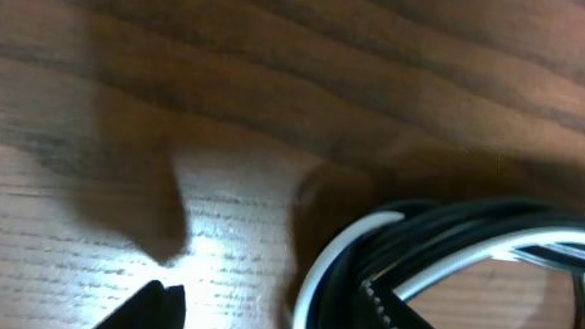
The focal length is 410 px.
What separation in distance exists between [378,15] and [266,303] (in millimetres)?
80

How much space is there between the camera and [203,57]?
0.087 metres

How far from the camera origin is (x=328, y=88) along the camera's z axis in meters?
0.096

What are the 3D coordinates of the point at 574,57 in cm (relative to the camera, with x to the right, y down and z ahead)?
(7.1, -2.7, 10.7)

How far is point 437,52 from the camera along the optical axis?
0.099 m

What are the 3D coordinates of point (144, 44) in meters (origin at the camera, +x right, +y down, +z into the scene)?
(-0.031, -0.025, 0.083)

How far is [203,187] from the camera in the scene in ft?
0.322

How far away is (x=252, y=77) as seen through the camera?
0.091 m

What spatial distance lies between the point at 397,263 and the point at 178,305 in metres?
0.057

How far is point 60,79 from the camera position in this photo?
0.082 m

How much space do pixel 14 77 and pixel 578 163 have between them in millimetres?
145

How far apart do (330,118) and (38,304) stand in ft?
0.287

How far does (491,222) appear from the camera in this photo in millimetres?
104

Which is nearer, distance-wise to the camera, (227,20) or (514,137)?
(227,20)

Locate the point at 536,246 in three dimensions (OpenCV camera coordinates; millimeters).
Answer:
(63, 21, 109)

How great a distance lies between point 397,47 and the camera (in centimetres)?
9.6

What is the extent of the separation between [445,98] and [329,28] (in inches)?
1.38

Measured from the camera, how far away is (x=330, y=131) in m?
0.100

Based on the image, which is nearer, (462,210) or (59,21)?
(59,21)

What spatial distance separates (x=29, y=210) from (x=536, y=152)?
0.131 metres

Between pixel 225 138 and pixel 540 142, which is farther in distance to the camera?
pixel 540 142
